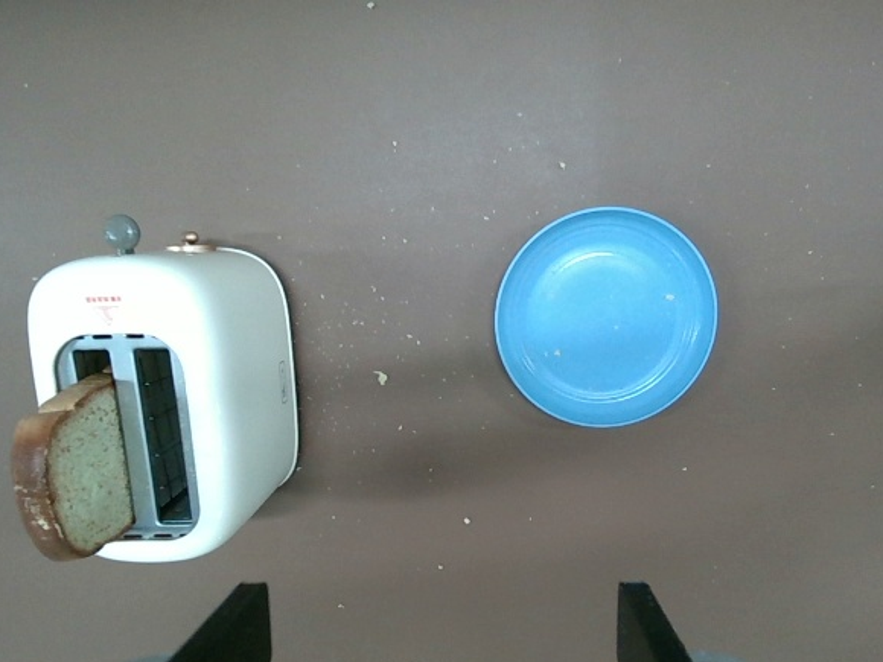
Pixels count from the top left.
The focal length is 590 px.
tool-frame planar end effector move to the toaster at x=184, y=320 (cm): left 19 and up 8
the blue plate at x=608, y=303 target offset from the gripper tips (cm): right 12, up 9 and forward 39
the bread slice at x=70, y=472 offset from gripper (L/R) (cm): left 24
